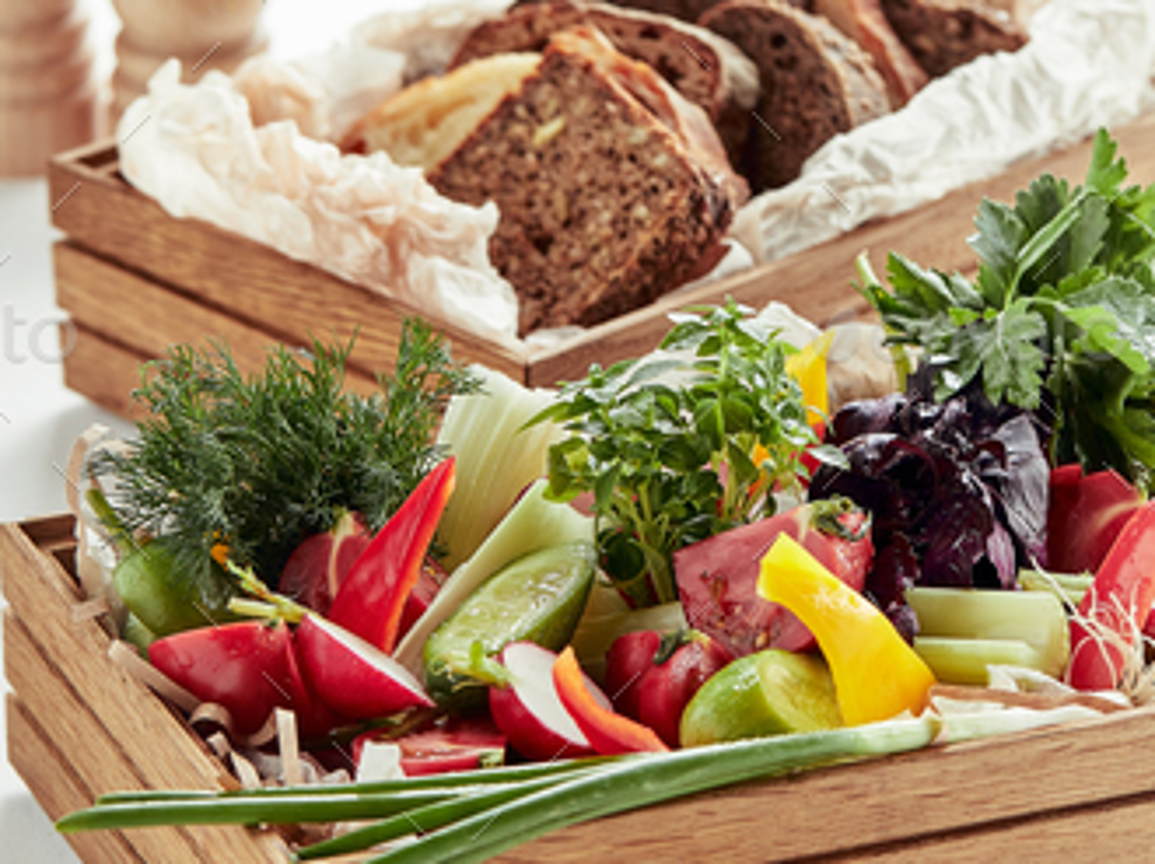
which is nearer, the dill sprig at pixel (274, 449) or the bread in wooden box at pixel (582, 180)
a) the dill sprig
b) the bread in wooden box
a)

Distance, pixel (726, 459) to the green herb bunch at pixel (1100, 327)?
a) 9.0 centimeters
b) 19.4 centimeters
a)

Looking at this photo, would you say the green herb bunch at pixel (1100, 327) is nearer to the camera than the wooden crate at pixel (292, 302)?
a) Yes
b) No
a)

Which sits closer to the camera, pixel (579, 106) or pixel (407, 732), in this frame?
a) pixel (407, 732)
b) pixel (579, 106)
a)

Find the depth of pixel (726, 459).
a) 350.6 centimeters
b) 80.4 centimeters
c) 167.8 centimeters
d) 732.2 centimeters
b)

Pixel (253, 547) is how far from the camera?
a) 39.3 centimeters
b) 81.1 centimeters
b)

Please give distance of the bread in wooden box at pixel (582, 180) from the dill sprig at pixel (274, 449).
a) 15.5 centimeters
b) 9.8 centimeters
c) 24.5 centimeters
d) 38.7 centimeters
c)

